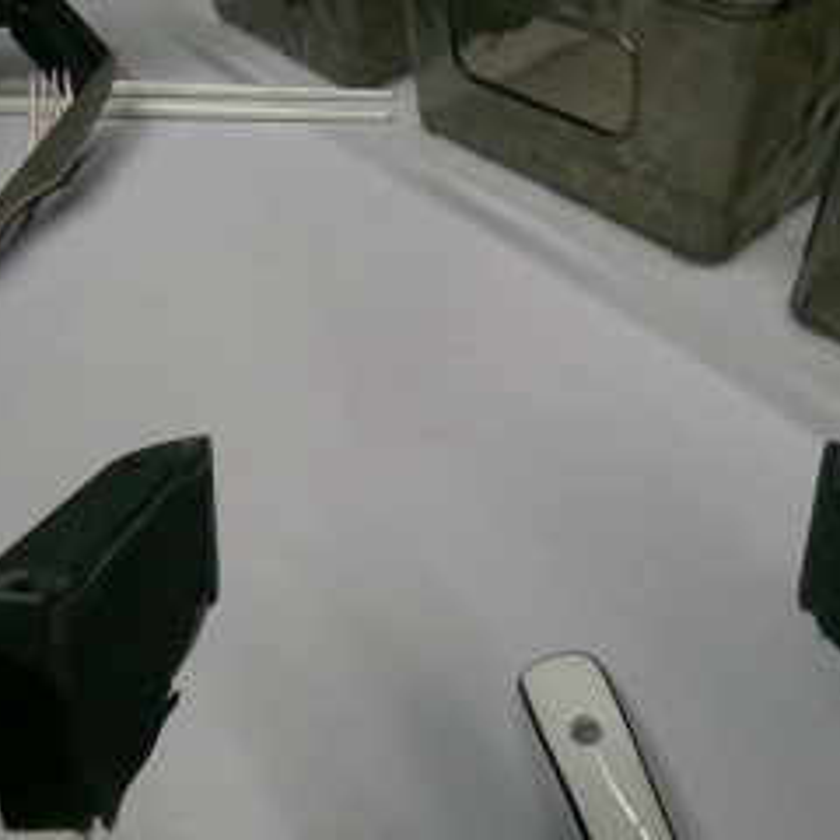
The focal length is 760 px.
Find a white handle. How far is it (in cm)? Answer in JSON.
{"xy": [572, 698], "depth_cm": 14.7}
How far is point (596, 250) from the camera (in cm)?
24.8
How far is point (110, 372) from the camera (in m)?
0.24
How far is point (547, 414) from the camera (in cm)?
20.4
